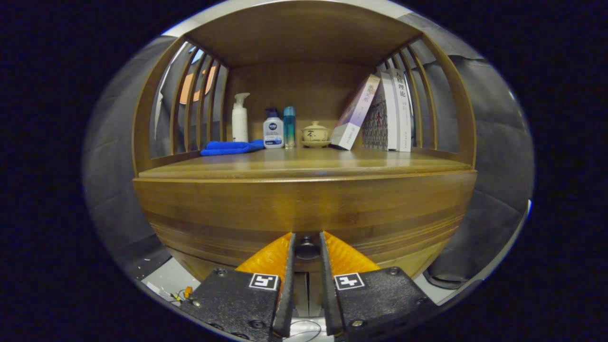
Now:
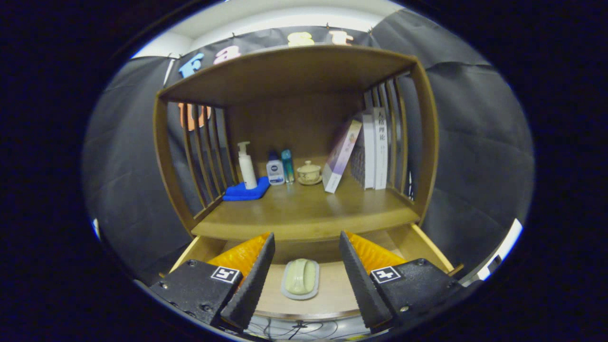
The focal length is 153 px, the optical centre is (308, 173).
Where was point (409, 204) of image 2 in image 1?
[450, 156]
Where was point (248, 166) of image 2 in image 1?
[241, 118]
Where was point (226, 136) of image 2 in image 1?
[224, 95]
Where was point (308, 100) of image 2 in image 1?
[319, 66]
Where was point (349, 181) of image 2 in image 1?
[364, 148]
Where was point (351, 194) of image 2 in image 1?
[374, 152]
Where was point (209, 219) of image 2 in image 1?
[171, 166]
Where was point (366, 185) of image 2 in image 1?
[389, 144]
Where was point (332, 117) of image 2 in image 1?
[343, 83]
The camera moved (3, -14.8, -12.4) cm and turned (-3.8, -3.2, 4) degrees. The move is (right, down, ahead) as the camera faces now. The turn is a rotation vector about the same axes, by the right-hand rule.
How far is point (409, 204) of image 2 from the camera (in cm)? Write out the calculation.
In image 1: (450, 156)
Lens distortion: too large to triangulate
Depth ≈ 29.2 cm
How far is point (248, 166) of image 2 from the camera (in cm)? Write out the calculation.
In image 1: (241, 118)
Lens distortion: too large to triangulate
Depth ≈ 48.9 cm
